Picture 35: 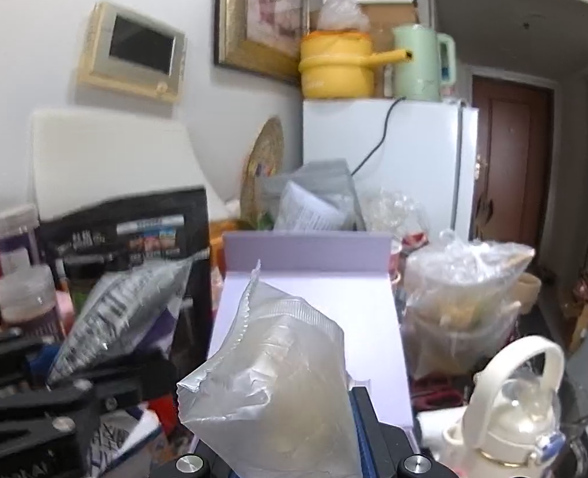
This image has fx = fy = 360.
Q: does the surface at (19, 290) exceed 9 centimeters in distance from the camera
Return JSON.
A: {"value": true}
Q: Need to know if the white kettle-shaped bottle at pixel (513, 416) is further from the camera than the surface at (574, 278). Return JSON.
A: {"value": false}
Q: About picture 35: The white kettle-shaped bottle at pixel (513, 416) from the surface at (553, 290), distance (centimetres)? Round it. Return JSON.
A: {"value_cm": 316}
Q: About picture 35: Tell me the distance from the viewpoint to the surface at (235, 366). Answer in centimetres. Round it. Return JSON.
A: {"value_cm": 8}
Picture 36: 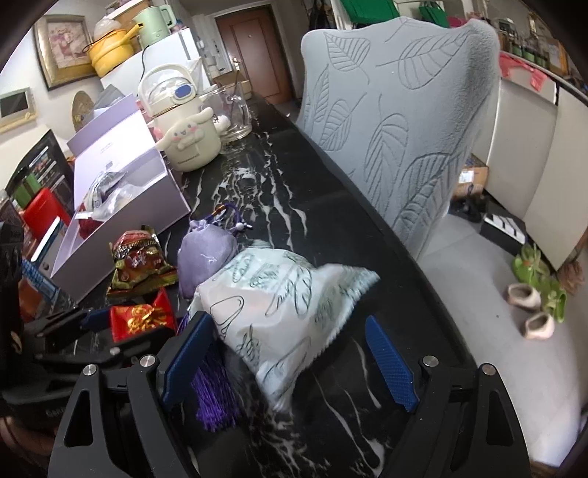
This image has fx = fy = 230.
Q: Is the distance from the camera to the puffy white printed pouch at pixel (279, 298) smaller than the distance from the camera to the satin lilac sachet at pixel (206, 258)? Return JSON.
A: {"value": true}
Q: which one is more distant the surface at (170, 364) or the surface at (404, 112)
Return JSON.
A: {"value": "surface at (404, 112)"}
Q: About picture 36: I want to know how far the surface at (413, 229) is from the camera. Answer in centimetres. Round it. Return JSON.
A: {"value_cm": 24}
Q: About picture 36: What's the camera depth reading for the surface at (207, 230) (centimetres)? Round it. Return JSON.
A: {"value_cm": 16}
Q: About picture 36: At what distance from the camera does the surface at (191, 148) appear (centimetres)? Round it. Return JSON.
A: {"value_cm": 30}
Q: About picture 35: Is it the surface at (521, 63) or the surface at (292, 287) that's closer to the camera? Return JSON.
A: {"value": "surface at (292, 287)"}
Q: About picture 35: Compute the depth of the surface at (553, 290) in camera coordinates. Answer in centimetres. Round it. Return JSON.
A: {"value_cm": 251}
